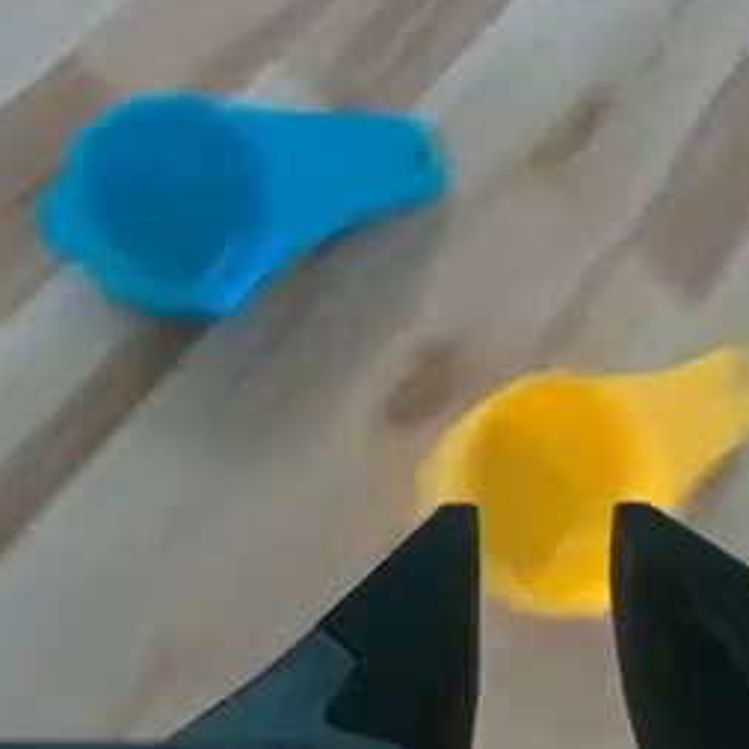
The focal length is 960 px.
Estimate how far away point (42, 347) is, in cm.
27.5
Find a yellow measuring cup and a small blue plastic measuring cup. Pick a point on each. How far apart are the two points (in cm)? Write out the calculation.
Yellow measuring cup: pixel (575, 439), depth ≈ 30.3 cm
Small blue plastic measuring cup: pixel (208, 185), depth ≈ 29.0 cm
Gap across the image ≈ 13.7 cm
Depth gap = 30.3 - 29.0 = 1.3 cm
Distance = √(gap across the image² + depth gap²) = √(13.7² + 1.3²) = 13.8 cm
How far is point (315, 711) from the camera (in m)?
0.061
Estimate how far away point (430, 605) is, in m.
0.078
